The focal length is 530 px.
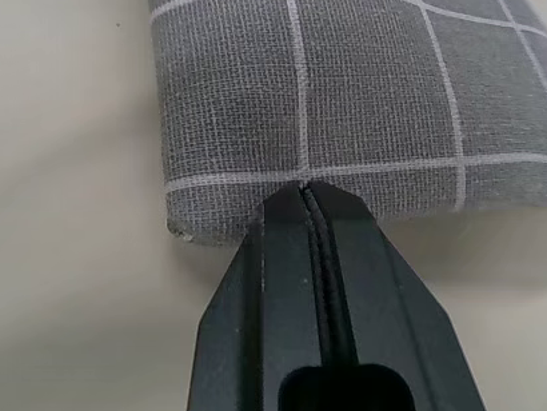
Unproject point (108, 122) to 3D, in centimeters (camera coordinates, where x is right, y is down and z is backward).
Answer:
(-3.8, -1.9, -12.1)

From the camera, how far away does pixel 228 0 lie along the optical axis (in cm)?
10.1

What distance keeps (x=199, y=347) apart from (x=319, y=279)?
0.018 meters

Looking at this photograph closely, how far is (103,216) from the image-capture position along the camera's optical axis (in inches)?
4.44

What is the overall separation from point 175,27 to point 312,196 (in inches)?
1.85

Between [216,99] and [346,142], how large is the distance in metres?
0.026

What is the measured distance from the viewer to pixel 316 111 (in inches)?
3.96

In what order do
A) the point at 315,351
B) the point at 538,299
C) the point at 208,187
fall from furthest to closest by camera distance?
1. the point at 538,299
2. the point at 208,187
3. the point at 315,351

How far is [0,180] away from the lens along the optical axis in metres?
0.111

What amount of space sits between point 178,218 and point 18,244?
3.5 cm

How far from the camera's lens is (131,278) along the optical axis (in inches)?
4.28

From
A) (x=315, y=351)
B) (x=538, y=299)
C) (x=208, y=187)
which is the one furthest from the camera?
(x=538, y=299)

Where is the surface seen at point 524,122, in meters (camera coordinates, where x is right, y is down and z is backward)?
(0.059, -0.020, -0.122)

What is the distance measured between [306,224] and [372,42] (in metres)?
0.051

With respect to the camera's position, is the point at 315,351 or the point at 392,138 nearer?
the point at 315,351

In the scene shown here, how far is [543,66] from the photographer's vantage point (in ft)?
0.452

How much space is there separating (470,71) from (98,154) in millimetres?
88

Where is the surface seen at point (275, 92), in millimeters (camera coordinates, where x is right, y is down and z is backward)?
(0, -21, -98)

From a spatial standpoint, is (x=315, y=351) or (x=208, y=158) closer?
(x=315, y=351)

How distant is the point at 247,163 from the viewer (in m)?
0.097

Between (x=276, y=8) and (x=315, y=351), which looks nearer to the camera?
(x=315, y=351)

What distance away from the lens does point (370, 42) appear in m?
0.109

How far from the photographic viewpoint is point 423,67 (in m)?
0.113
